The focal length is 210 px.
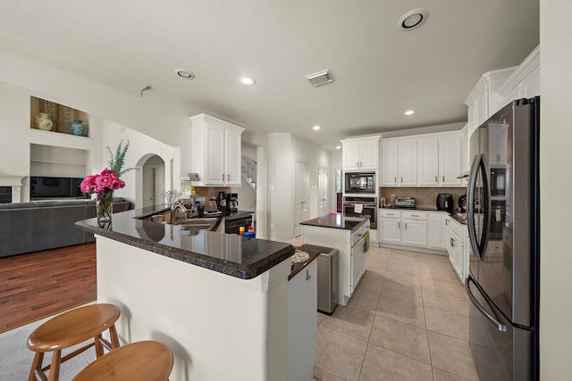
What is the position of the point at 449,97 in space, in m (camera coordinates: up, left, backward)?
(1.40, -2.45, -3.15)

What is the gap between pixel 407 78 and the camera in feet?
8.63

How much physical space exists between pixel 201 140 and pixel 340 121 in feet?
9.05

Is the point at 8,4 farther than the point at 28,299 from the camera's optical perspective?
No

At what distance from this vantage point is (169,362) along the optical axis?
86cm

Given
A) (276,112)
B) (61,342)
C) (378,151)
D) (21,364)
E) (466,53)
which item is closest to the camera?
(61,342)

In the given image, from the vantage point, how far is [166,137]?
10.6ft

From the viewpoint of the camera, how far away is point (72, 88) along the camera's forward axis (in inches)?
92.4

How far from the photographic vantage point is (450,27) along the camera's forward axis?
1.77 metres

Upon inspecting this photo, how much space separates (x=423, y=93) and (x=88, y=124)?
965cm

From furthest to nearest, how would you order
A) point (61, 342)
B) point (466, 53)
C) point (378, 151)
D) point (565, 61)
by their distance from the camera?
1. point (378, 151)
2. point (466, 53)
3. point (61, 342)
4. point (565, 61)

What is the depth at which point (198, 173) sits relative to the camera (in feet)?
11.5

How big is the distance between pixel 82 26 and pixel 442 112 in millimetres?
4994

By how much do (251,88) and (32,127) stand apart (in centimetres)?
778

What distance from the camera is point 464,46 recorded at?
2008 mm

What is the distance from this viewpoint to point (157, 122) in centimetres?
310

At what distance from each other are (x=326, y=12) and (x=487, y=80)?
2093mm

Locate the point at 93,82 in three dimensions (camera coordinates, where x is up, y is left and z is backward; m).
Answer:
(1.28, 2.29, -2.49)

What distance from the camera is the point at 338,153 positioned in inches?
307

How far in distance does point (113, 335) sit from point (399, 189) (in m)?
5.41

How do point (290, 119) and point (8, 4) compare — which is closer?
point (8, 4)

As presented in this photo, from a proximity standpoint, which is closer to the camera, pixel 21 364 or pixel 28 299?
pixel 21 364

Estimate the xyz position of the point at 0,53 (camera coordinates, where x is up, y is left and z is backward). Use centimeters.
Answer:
(125, 261, -192)
